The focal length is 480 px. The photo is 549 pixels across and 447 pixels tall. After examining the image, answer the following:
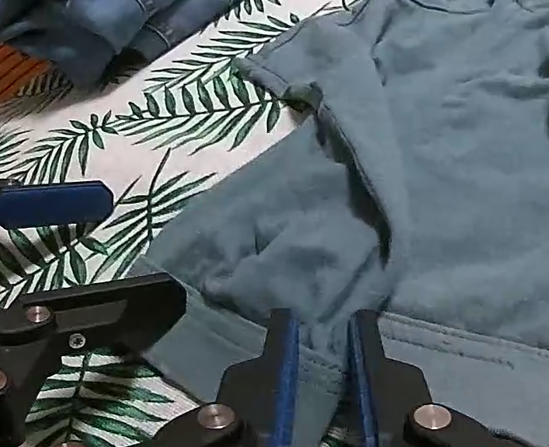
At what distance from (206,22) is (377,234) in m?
0.277

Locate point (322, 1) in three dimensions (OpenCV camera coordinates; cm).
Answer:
(3.4, -16.7, 34.1)

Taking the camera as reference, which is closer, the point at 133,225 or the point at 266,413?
the point at 266,413

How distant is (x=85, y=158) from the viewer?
26.2 centimetres

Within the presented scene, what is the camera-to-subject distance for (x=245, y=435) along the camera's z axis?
0.076 meters

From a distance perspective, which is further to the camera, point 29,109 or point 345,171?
point 29,109

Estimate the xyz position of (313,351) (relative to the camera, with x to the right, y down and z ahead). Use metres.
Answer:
(0.011, 0.037, 0.137)

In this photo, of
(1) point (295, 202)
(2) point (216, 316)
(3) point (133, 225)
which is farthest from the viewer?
(3) point (133, 225)

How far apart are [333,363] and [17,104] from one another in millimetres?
358

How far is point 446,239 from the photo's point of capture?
0.496ft

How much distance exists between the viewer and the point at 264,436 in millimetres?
76

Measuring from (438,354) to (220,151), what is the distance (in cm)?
14.5

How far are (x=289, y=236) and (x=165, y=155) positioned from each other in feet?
0.344

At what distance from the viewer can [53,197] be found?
0.696 ft

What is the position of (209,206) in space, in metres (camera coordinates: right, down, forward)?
(-0.026, -0.007, 0.194)

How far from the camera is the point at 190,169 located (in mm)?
228

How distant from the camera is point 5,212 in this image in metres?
0.206

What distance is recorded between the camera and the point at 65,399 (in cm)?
14.8

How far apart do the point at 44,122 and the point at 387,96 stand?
0.792 feet

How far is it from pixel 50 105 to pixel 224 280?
259mm

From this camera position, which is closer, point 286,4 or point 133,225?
point 133,225

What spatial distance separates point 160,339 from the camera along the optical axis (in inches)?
6.09

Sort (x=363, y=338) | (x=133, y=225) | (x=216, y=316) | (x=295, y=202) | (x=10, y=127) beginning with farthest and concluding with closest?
1. (x=10, y=127)
2. (x=133, y=225)
3. (x=295, y=202)
4. (x=216, y=316)
5. (x=363, y=338)
